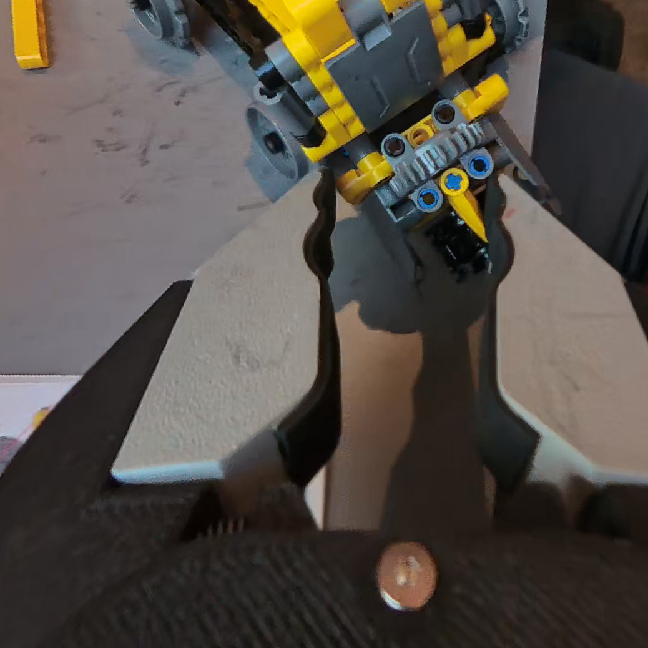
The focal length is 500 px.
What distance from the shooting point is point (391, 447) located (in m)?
0.174

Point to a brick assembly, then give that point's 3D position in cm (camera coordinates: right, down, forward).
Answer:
(435, 163), at (3.1, -4.4, 12.9)

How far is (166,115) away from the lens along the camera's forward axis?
198mm

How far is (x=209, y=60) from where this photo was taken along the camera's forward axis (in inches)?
8.07

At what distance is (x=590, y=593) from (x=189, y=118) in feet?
0.652

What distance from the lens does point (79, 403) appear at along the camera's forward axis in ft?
0.267

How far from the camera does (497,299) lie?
3.38 inches

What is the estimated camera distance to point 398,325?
0.600 feet

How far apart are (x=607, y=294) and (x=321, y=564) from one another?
0.063 metres

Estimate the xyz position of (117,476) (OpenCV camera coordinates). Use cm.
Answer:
(-2.4, 1.8, 7.3)

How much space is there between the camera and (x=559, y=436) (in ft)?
0.217

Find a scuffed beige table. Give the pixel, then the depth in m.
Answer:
[7, 176], 0.190 m

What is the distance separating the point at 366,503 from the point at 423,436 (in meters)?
0.027

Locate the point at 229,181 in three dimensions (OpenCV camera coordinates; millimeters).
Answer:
(-35, -55, 193)

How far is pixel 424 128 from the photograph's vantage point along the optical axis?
132mm
